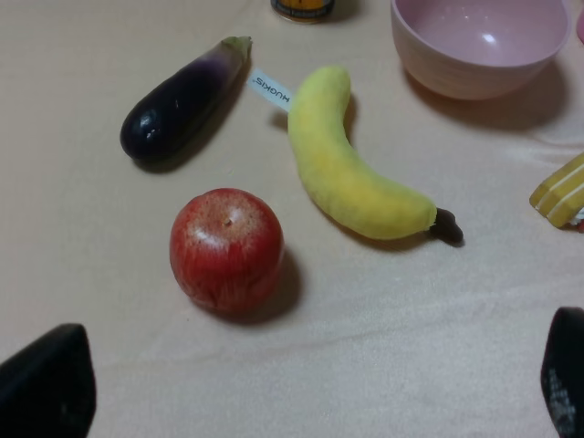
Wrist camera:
Are my finger tips less than 0.7 m off from the white tag seen at (272, 89)? True or false?
True.
